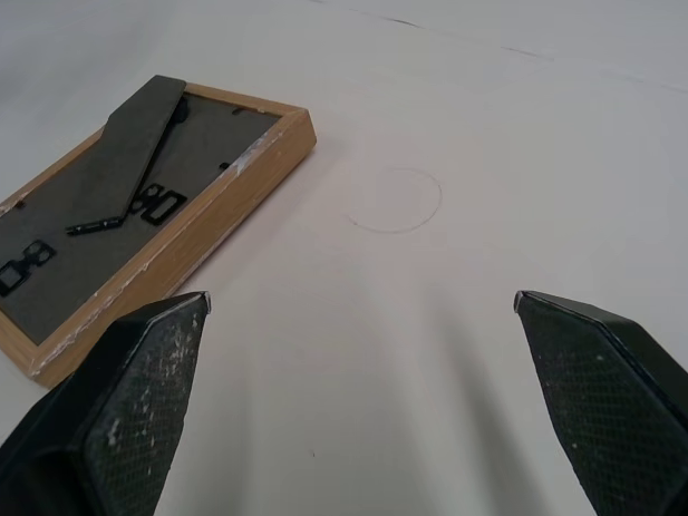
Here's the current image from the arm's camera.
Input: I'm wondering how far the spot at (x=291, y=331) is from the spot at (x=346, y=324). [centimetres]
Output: 2.1
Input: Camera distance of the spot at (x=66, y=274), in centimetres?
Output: 16.8
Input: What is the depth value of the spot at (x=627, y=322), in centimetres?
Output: 7.5
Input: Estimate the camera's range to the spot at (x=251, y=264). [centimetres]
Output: 19.2
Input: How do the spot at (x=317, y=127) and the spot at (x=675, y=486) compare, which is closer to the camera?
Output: spot at (x=675, y=486)
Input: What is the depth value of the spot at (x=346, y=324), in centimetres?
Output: 16.2
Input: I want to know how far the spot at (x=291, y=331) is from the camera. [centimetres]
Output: 16.4
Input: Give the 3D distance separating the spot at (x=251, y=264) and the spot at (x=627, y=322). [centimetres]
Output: 14.7
